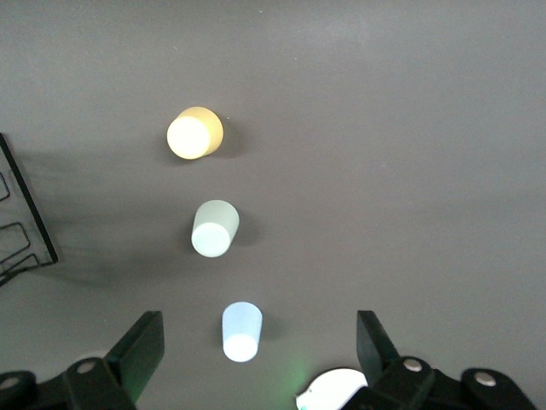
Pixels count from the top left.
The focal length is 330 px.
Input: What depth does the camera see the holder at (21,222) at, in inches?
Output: 21.6 in.
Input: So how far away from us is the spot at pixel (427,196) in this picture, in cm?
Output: 58.7 cm.
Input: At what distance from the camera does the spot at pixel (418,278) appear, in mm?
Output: 641 mm.
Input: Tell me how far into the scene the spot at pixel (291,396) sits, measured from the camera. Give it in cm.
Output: 71.7 cm.
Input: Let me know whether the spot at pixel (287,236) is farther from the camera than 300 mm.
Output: Yes.
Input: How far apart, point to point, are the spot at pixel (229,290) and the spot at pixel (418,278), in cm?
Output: 36.5 cm.
